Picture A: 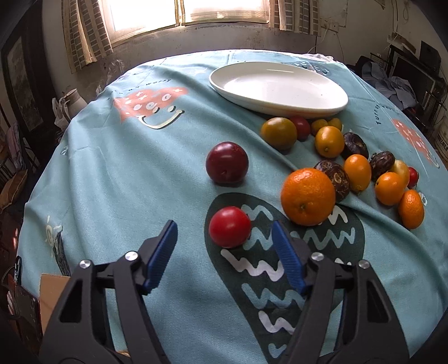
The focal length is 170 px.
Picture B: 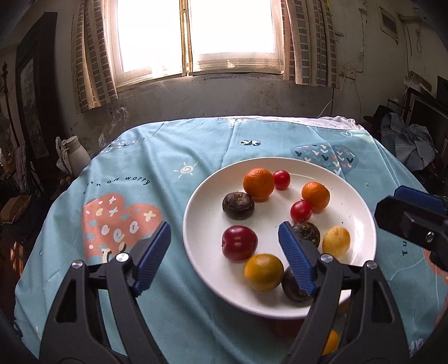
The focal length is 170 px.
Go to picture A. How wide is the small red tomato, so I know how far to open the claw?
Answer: The small red tomato: about 0.031 meters.
